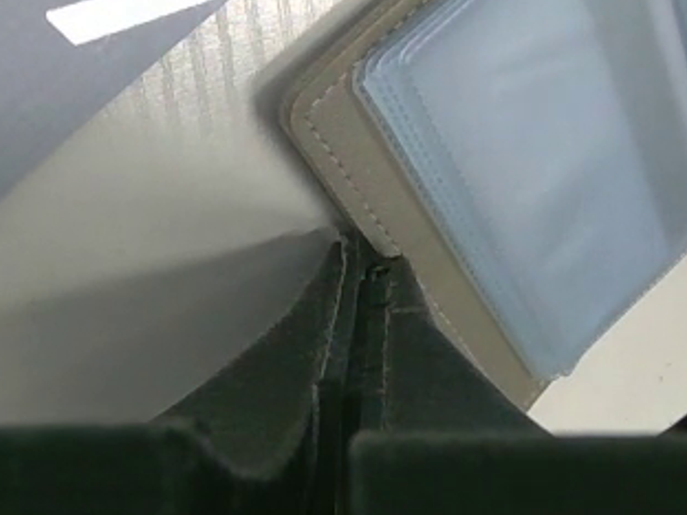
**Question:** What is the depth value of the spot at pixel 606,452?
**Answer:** 1.3 inches

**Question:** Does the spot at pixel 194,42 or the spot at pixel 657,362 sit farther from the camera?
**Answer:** The spot at pixel 657,362

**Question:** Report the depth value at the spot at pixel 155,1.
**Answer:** 4.5 inches

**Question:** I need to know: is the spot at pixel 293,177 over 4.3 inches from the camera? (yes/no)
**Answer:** Yes

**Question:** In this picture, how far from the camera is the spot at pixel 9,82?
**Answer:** 4.3 inches

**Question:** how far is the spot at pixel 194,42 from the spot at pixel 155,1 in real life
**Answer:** 0.3 inches

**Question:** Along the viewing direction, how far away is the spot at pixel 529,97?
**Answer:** 5.8 inches

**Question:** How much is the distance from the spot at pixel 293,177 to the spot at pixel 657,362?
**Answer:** 5.3 inches

